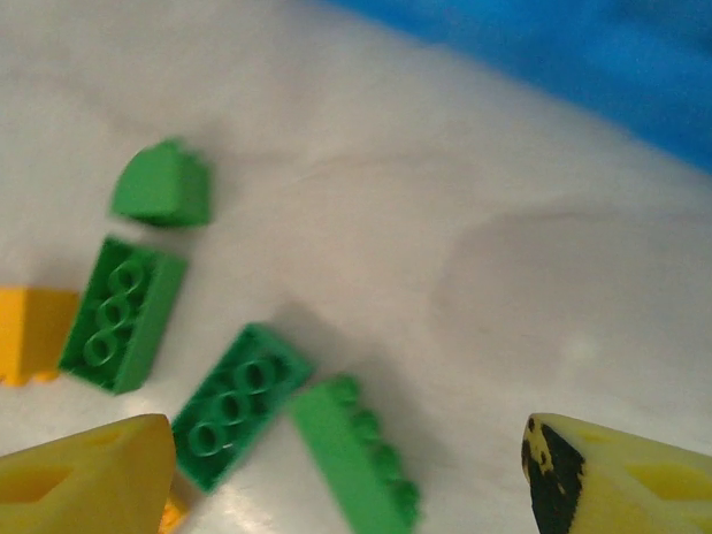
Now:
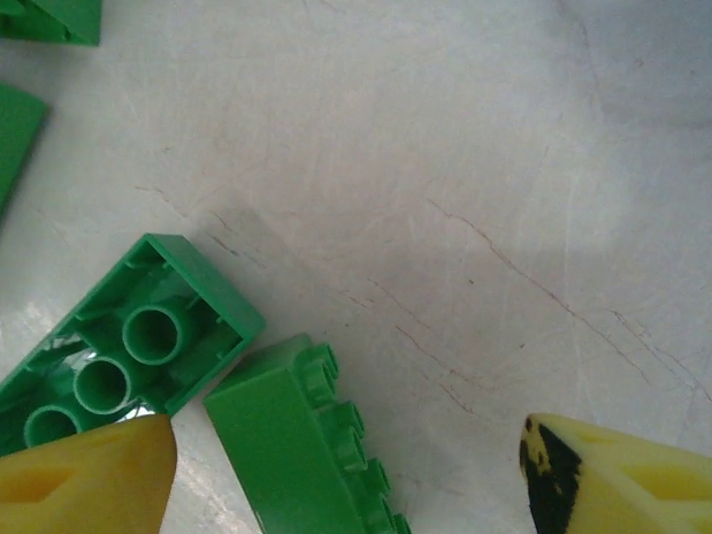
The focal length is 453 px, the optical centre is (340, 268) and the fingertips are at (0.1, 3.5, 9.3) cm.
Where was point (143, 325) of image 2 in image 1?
[247, 373]
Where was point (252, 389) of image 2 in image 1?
[311, 402]
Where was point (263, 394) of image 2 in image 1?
[315, 401]
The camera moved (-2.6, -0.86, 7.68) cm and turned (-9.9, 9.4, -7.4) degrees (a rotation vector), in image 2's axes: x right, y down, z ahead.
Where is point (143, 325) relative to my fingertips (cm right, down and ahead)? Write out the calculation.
In image 1: (247, 373)
Lens distortion: small
Without the rotation = (247, 373) rotated by (9.9, -9.4, 7.4) degrees = (161, 278)
Shift in y = 278 − 325 = -47 px
Pixels from centre = 278 − 268 = 10 px
Depth = (focal length × move down − pixels from centre × move ahead) ÷ shift = (453 × (-0.86) − 10 × 7.68) ÷ (-47) = (-389.58 − 76.8) ÷ (-47) = -466.38 ÷ (-47) = 9.9 cm
Right of the camera = (x − centre x) × depth ÷ focal length = (143 − 340) × 9.9 ÷ 453 = -4.3 cm
Down from the camera = (y − centre y) × depth ÷ focal length = (325 − 268) × 9.9 ÷ 453 = 1.2 cm
Offset = (right, down, depth) − fingertips = (-4.3, 1.2, 9.9) − (0.1, 3.5, 9.3) = (-4.4, -2.3, 0.6) cm
If I closed now, would that point be between the fingertips? no
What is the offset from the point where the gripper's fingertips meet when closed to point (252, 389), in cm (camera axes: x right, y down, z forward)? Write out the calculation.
In image 1: (311, 402)
Lens distortion: small
Without the rotation = (311, 402) rotated by (9.9, -9.4, 7.4) degrees = (225, 313)
Shift in y = 313 − 389 = -76 px
Pixels from centre = 313 − 268 = 45 px
Depth = (focal length × move down − pixels from centre × move ahead) ÷ shift = (453 × (-0.86) − 45 × 7.68) ÷ (-76) = (-389.58 − 345.6) ÷ (-76) = -735.18 ÷ (-76) = 9.7 cm
Right of the camera = (x − centre x) × depth ÷ focal length = (252 − 340) × 9.7 ÷ 453 = -1.9 cm
Down from the camera = (y − centre y) × depth ÷ focal length = (389 − 268) × 9.7 ÷ 453 = 2.6 cm
Offset = (right, down, depth) − fingertips = (-1.9, 2.6, 9.7) − (0.1, 3.5, 9.3) = (-2.0, -0.9, 0.4) cm
If I closed now, would that point be between the fingertips? maybe
